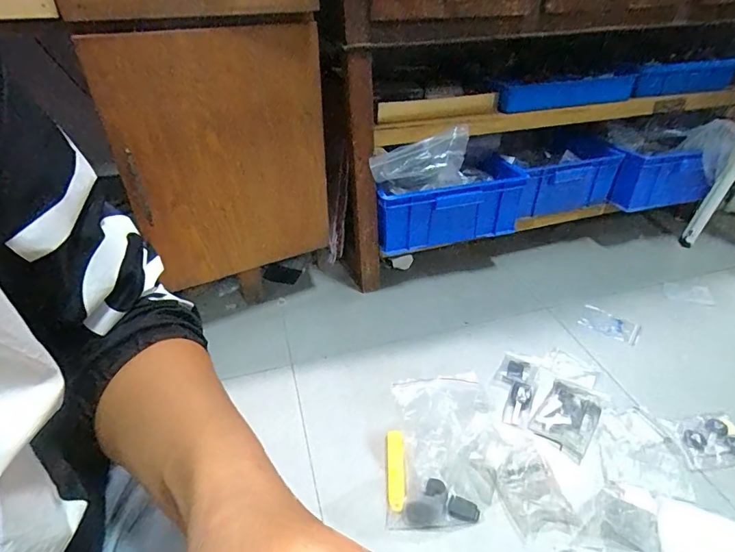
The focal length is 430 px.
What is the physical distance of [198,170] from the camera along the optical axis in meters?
0.724

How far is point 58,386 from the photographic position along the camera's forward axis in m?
0.176

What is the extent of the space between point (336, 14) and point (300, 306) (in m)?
0.600

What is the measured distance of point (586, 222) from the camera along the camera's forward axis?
4.087 feet

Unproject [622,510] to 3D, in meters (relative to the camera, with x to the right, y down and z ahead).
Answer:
(0.345, 0.317, 0.581)

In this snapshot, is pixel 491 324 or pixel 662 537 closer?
pixel 662 537

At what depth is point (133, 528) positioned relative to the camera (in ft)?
0.884

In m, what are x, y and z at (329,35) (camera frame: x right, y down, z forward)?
(-0.063, -0.397, 0.708)

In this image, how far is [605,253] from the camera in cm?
114.4

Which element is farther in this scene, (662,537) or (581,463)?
(581,463)

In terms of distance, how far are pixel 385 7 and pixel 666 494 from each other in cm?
91.5

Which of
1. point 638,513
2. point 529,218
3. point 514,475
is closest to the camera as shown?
point 638,513

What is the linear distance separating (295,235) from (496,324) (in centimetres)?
47.5

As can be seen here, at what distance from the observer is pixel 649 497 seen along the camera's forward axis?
0.599m

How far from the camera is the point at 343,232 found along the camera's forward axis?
1043 millimetres

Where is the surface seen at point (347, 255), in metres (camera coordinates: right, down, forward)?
(-0.051, -0.051, 1.095)

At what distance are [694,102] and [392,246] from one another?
81.0cm

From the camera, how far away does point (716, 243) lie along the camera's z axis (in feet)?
3.955

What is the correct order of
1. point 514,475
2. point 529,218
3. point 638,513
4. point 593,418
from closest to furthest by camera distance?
point 638,513 < point 514,475 < point 593,418 < point 529,218

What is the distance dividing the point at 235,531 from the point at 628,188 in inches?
47.87

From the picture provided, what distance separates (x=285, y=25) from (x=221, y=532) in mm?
720

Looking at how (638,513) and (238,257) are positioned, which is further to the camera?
(238,257)

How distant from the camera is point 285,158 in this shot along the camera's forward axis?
76.7cm
